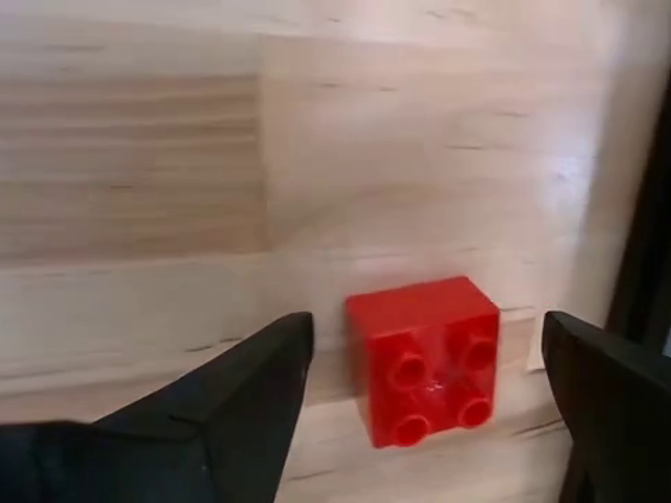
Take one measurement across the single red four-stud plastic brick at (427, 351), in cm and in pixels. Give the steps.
Actual size ≈ 3.6 cm
Endpoints: (415, 283), (442, 431)
Size in pixels = √((442 - 415)² + (431 - 283)²) = 150 px
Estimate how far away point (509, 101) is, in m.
0.11
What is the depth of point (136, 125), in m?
0.09
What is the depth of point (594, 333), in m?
0.09
